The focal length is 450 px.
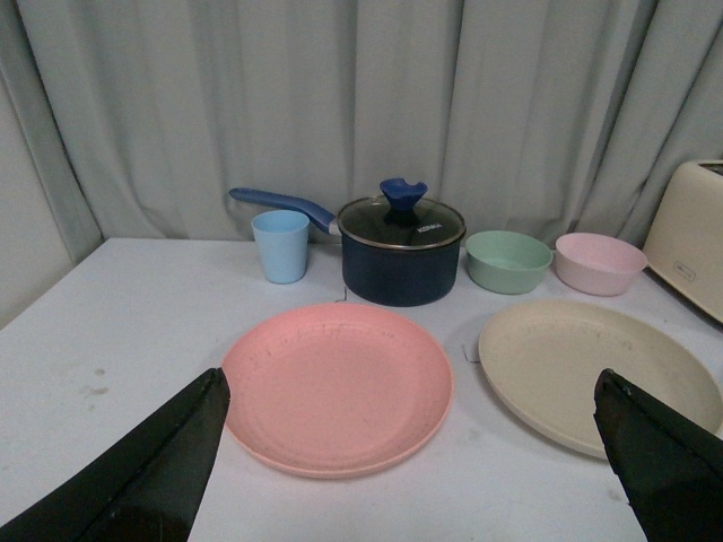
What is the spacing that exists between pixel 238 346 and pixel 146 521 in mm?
413

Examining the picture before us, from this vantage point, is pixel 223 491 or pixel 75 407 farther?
pixel 75 407

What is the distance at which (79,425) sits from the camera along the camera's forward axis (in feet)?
1.36

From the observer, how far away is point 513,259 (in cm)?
67.7

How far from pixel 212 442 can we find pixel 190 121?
0.60 m

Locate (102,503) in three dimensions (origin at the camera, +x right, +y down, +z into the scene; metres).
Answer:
(-0.036, 0.032, 0.063)

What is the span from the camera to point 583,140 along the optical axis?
61.1cm

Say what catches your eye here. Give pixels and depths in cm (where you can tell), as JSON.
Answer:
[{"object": "beige plate", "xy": [598, 370]}, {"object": "pink plate", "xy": [337, 387], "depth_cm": 45.8}]

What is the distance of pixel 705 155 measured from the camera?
62.5 cm

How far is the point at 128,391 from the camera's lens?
45.2cm

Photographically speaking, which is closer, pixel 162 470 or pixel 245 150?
pixel 162 470

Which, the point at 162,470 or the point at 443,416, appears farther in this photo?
the point at 443,416

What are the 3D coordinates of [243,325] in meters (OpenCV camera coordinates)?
(-0.143, 0.059, 0.549)

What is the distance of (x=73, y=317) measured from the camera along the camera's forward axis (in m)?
0.55

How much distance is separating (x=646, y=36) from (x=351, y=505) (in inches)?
24.60

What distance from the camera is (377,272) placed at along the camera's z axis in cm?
56.1

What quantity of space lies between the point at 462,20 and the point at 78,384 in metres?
0.58

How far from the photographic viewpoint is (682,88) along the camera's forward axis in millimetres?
572
